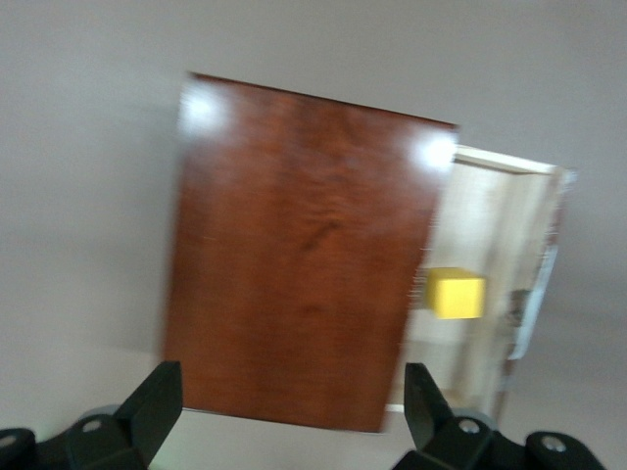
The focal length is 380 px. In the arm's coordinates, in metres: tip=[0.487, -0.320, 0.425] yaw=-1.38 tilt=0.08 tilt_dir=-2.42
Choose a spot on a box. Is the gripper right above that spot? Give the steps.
Box: at (295, 255)
Going straight down, the gripper lands at: (297, 267)
Error right in the picture ~ -0.002 m
Error up in the picture ~ 0.014 m
Picture right, in the arm's axes = (cos(yaw), sin(yaw)) = (cos(-1.38), sin(-1.38)) = (0.190, -0.982)
Picture up, in the arm's axes = (-sin(yaw), cos(yaw)) = (0.982, 0.190)
Move = error right * picture right + error up * picture up = -0.002 * (0.190, -0.982) + 0.014 * (0.982, 0.190) = (0.013, 0.005) m
Goal = tip + move = (0.487, -0.320) + (0.013, 0.005) = (0.500, -0.315) m
Distance to move = sqrt(0.013**2 + 0.005**2) = 0.014 m
Lined up (within 0.02 m)? 0.014 < 0.02, so yes
